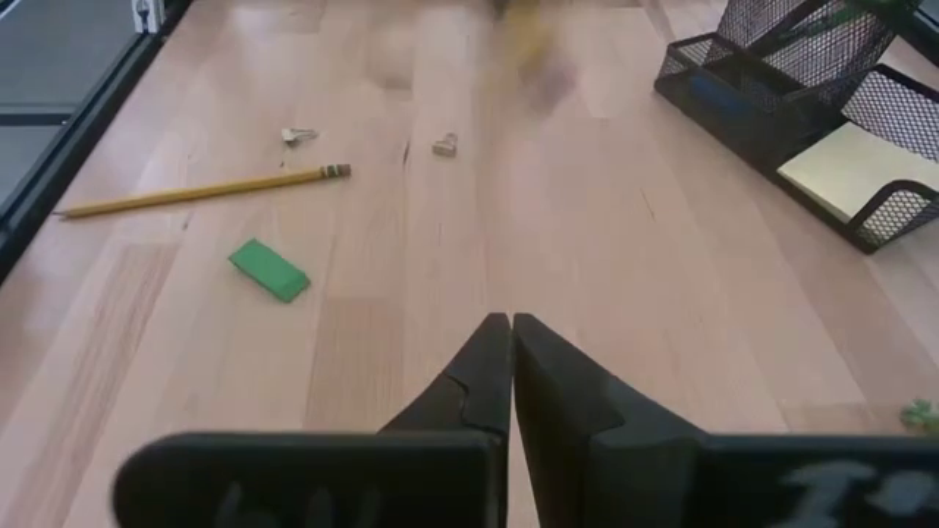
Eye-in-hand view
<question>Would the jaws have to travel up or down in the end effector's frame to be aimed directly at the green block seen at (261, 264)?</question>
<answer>down</answer>
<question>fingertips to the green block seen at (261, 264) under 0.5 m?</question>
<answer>yes</answer>
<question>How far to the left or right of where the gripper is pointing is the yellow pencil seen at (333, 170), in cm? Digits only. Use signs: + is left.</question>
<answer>10.5</answer>
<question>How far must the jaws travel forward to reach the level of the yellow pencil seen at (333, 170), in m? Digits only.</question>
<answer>0.237</answer>
